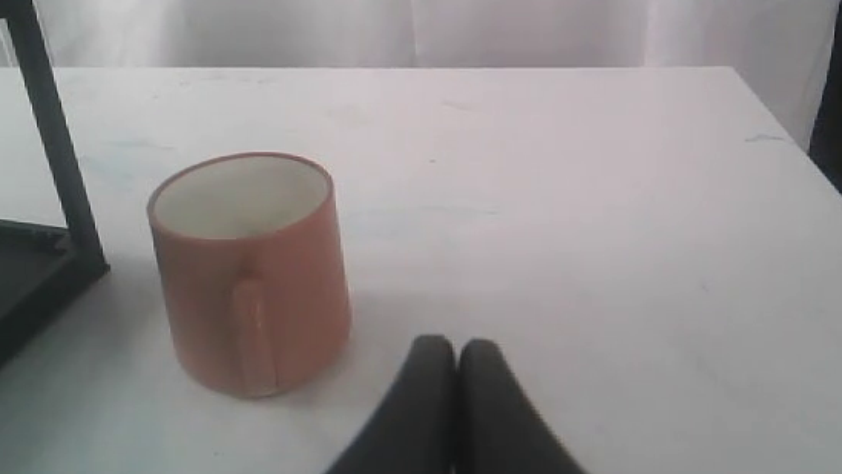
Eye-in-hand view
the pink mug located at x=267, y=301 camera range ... 12.6 in.
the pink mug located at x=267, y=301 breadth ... 3.1 in.
